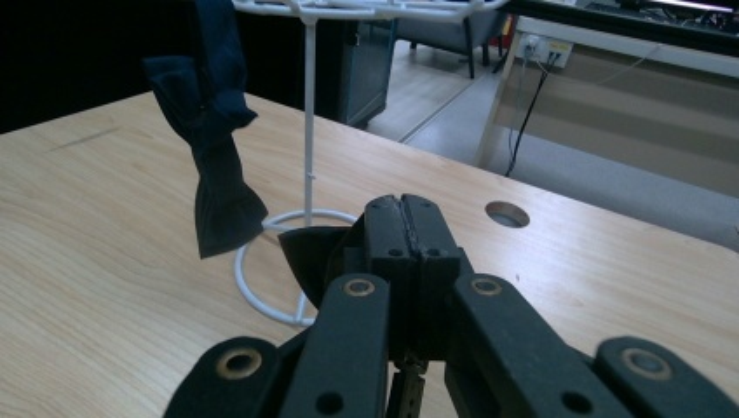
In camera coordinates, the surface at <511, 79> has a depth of 138.5 cm.
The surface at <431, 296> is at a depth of 8.1 cm.
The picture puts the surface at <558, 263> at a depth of 36.6 cm.
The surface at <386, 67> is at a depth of 204.6 cm.
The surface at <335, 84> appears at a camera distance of 153.0 cm.
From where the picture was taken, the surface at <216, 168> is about 20.9 cm away.
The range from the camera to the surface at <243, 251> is 32.4 cm.
